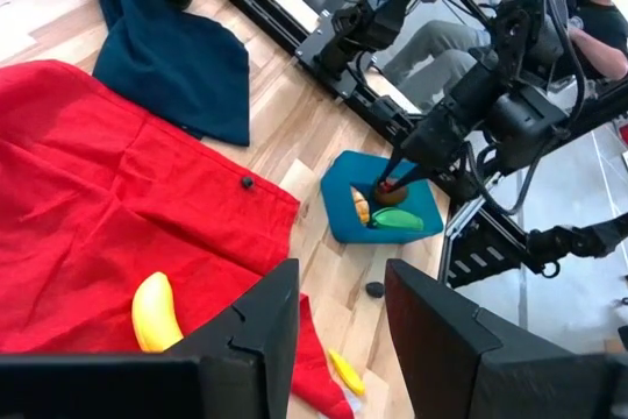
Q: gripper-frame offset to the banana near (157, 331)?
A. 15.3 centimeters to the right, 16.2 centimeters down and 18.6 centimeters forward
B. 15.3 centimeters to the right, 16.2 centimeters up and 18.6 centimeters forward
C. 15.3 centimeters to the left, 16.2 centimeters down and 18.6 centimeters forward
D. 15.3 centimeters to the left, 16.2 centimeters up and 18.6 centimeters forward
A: C
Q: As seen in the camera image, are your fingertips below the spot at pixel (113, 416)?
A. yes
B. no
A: B
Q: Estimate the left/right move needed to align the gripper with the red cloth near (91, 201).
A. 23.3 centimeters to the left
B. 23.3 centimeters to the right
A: A
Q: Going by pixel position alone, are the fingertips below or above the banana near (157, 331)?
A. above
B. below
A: A
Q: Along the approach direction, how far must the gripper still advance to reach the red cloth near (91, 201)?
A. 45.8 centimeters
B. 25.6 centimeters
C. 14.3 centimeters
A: B
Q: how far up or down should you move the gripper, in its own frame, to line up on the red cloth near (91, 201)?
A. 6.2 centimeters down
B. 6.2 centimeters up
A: A
